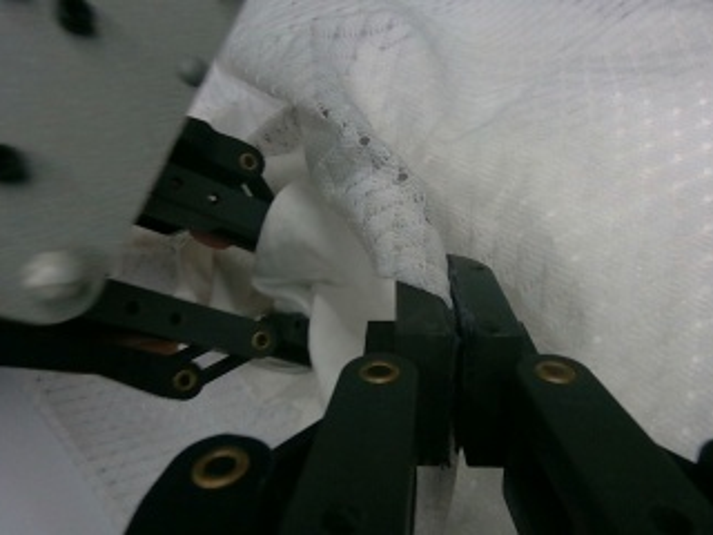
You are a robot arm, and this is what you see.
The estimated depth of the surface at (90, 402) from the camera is 22.0cm.
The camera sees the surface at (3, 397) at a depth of 22.5cm.
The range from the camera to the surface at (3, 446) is 21.8cm.
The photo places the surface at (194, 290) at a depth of 21.4cm.
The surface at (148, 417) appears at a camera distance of 21.5cm.
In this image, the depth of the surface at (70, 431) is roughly 21.7cm.
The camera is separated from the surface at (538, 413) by 6.1cm.
